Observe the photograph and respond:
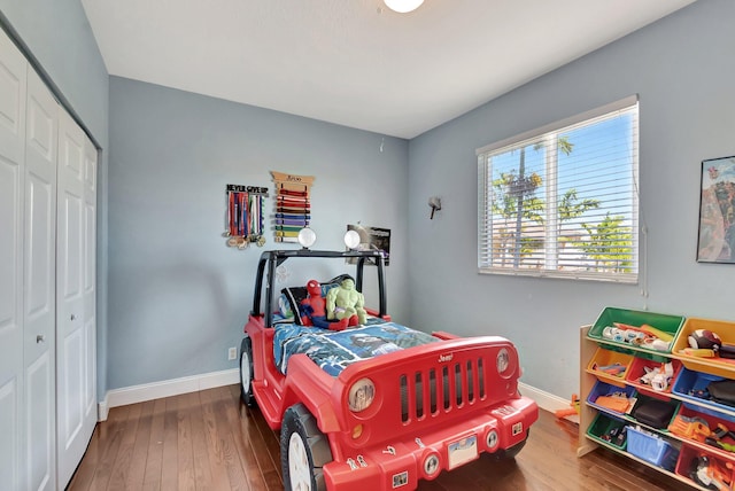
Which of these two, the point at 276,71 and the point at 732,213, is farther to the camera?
the point at 276,71

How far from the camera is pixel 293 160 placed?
11.5ft

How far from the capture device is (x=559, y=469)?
1944mm

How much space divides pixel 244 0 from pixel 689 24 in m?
2.62

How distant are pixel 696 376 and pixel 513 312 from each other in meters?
1.22

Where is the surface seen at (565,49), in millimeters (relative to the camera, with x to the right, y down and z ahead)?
(1425, -1408, 2338)

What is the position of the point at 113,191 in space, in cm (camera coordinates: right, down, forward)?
(-214, -46, 274)

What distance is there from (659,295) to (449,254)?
1.82m

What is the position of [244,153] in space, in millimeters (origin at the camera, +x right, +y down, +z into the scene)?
(-1236, -925, 3254)

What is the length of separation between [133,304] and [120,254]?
0.45 m

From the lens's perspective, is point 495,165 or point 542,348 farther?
point 495,165

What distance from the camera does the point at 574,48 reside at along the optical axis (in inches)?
91.6

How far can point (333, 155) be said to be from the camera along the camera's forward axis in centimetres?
375

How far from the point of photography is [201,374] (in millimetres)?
3055

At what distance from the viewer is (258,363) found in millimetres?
2529

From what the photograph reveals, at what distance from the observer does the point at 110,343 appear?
2.72m

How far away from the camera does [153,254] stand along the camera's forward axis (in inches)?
113

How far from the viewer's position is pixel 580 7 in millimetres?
1917

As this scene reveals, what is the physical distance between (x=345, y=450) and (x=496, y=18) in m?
2.54

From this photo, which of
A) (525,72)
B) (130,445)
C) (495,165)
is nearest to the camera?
(130,445)

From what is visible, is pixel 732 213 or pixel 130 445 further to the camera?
pixel 130 445

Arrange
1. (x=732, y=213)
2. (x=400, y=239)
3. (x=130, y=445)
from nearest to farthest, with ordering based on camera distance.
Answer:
(x=732, y=213), (x=130, y=445), (x=400, y=239)

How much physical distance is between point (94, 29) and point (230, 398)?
2.96 metres
